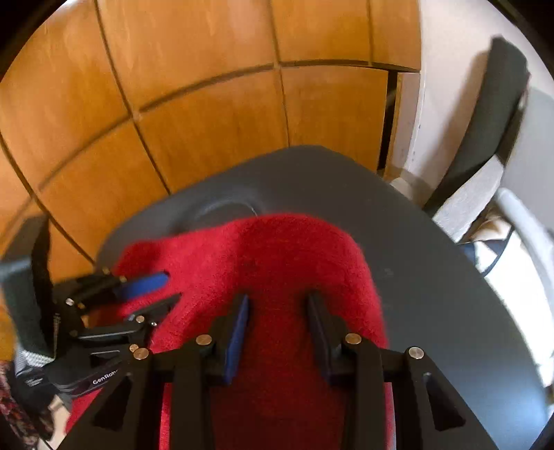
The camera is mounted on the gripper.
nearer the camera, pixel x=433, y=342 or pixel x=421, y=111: Pixel x=433, y=342.
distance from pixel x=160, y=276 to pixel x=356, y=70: 78 cm.
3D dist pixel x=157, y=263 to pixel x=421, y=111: 126 cm.
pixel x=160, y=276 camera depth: 17 cm.
